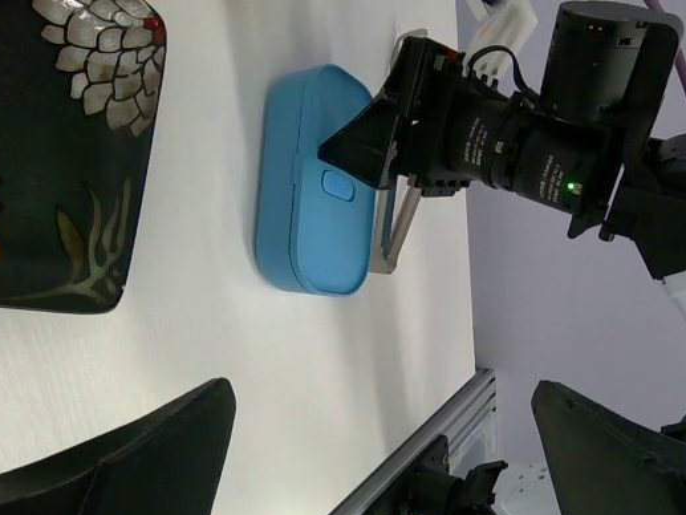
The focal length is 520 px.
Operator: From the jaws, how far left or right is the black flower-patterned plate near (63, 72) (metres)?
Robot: 0.183 left
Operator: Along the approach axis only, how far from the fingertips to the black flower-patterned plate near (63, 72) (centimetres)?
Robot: 20.7
